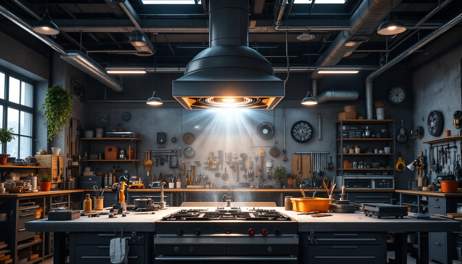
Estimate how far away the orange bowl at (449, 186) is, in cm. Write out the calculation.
Edges: (440, 186), (458, 186)
Physical span ≈ 28.7 cm
Span in the image = 458 - 440 = 18 px
Focal length ≈ 360 px
Depth = focal length · physical span / span in the image = 360 · 28.7 / 18 = 574.0 cm
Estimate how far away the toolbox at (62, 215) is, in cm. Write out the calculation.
Edges: (47, 214), (80, 214)
Physical span ≈ 29.4 cm
Span in the image = 80 - 47 = 33 px
Depth = focal length · physical span / span in the image = 360 · 29.4 / 33 = 320.7 cm
